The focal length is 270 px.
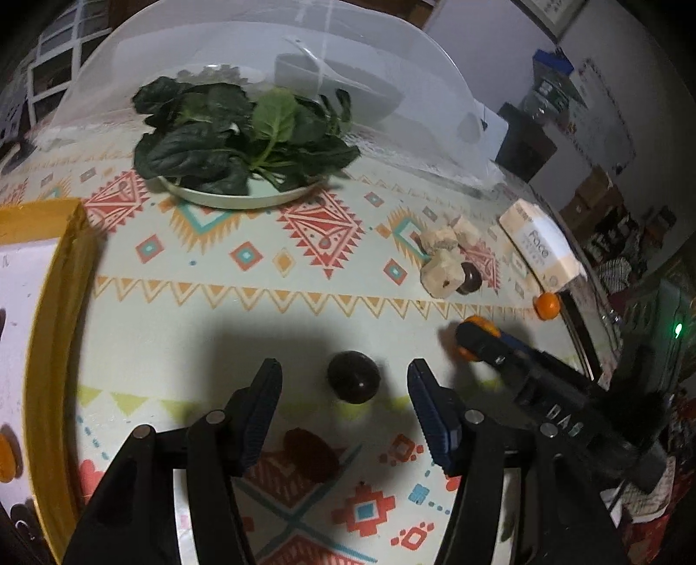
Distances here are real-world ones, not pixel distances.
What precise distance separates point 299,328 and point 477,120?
0.374 m

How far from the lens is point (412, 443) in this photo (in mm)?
140

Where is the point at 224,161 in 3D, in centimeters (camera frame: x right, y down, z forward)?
(-8.2, -9.1, 15.2)

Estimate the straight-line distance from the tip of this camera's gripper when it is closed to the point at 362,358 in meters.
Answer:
0.010

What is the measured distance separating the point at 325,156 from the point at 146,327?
0.164 m

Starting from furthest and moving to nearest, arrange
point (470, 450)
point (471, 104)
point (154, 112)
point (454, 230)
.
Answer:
point (471, 104), point (454, 230), point (154, 112), point (470, 450)

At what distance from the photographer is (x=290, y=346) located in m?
0.147

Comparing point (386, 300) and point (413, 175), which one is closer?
point (386, 300)

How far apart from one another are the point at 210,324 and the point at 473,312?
0.207m

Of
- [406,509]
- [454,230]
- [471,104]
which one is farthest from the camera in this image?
[471,104]

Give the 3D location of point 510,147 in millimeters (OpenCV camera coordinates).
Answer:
(888, -790, 1071)

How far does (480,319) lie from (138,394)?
22.0 centimetres

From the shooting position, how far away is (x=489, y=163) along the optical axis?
0.328 m

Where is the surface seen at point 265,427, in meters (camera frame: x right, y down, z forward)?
(-0.027, 0.045, 0.081)

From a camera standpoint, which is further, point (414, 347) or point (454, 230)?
point (454, 230)

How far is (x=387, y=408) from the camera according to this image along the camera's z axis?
148 mm

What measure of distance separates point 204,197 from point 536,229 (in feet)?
1.263

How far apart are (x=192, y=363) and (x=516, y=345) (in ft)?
0.693

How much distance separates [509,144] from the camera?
1058mm

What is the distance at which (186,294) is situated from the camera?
13.9 centimetres

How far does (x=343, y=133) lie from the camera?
22.9 centimetres

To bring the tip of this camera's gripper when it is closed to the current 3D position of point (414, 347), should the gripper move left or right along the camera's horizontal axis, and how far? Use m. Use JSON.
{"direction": "right", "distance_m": 0.048}

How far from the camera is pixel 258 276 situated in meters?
0.163

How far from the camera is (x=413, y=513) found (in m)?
0.115

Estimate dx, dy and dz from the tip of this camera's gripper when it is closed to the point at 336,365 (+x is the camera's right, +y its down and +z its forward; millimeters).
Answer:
(-4, 1, 1)

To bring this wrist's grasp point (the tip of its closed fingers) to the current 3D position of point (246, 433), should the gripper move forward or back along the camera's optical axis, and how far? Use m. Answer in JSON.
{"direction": "back", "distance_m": 0.064}

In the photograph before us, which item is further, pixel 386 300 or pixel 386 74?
pixel 386 74
